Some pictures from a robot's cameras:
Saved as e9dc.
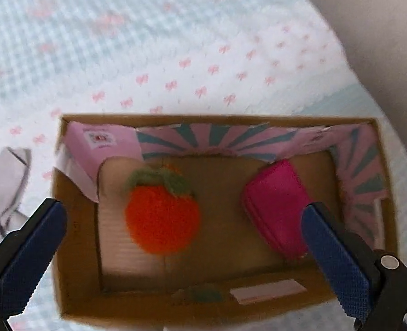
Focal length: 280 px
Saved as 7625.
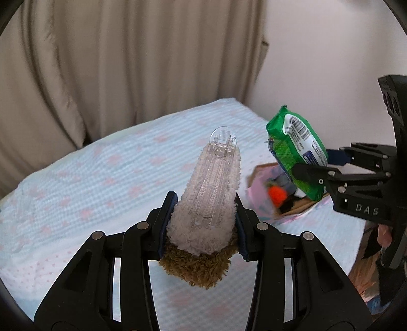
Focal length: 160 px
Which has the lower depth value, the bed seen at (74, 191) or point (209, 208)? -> Point (209, 208)
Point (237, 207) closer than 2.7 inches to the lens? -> No
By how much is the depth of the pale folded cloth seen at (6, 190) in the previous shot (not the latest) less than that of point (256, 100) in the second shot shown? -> 27.5 inches
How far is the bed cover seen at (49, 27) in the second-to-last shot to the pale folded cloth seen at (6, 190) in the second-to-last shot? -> 9.5 inches
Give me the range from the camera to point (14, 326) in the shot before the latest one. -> 9.5 inches
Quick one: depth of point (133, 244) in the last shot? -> 2.4 inches
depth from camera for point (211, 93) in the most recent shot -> 35.6 inches
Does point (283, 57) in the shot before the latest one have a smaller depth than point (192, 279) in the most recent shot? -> No
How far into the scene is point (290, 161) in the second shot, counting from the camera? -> 5.9 inches
